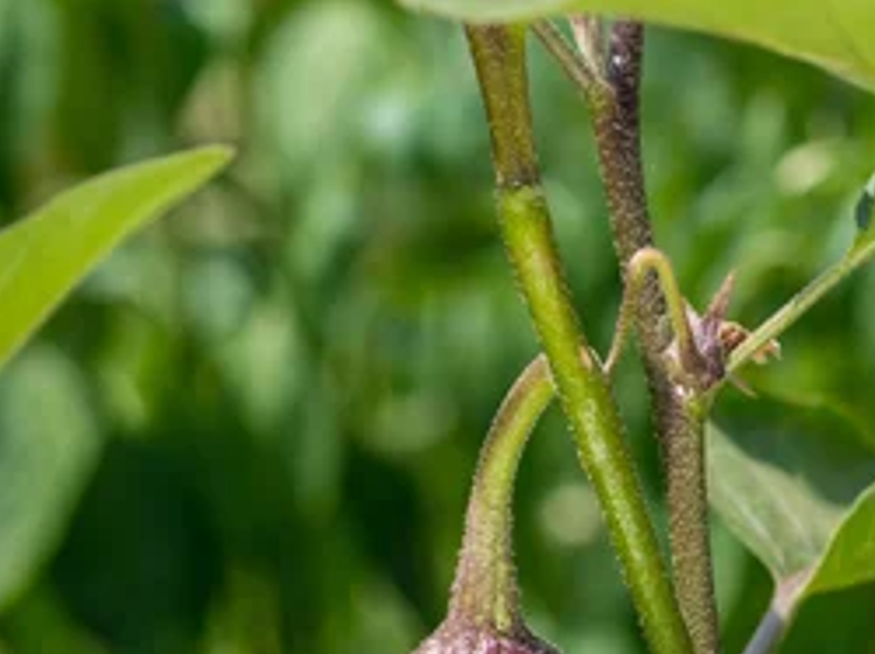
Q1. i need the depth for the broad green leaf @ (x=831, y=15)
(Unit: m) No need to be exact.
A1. 0.51

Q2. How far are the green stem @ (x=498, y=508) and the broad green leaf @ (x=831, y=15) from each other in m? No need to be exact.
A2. 0.13

